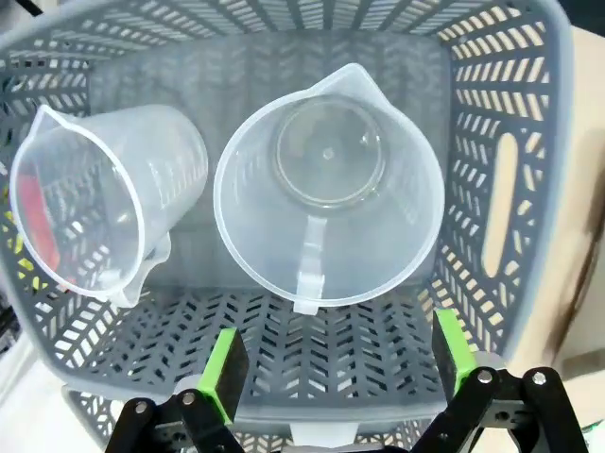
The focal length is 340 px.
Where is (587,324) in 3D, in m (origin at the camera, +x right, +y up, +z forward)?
(0.336, -0.110, 0.299)

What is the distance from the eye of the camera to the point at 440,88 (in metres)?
0.216

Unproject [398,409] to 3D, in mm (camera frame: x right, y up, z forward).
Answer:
(54, -102, 176)

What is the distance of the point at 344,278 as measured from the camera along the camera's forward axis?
0.171 meters

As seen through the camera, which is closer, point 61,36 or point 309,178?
point 61,36

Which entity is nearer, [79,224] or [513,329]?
[513,329]

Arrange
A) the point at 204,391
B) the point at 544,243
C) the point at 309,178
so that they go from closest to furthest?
the point at 204,391 < the point at 544,243 < the point at 309,178

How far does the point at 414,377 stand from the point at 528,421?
12.5cm

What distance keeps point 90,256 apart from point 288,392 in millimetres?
149

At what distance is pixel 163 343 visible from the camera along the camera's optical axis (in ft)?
0.744

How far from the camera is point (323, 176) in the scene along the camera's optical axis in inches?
9.63

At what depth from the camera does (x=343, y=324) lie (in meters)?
0.247

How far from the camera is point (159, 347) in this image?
222 mm

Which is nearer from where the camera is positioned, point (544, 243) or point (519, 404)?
point (519, 404)

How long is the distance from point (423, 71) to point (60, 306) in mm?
312

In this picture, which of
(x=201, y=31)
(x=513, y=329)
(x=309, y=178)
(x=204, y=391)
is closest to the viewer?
(x=204, y=391)

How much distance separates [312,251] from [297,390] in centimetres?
8.5

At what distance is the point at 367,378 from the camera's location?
199 millimetres

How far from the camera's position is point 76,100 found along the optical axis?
212mm

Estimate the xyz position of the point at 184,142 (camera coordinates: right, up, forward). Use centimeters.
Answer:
(-7.6, 5.7, 20.4)

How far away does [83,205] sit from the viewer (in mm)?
202

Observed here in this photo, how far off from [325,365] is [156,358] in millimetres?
117

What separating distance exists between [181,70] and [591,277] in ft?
1.415
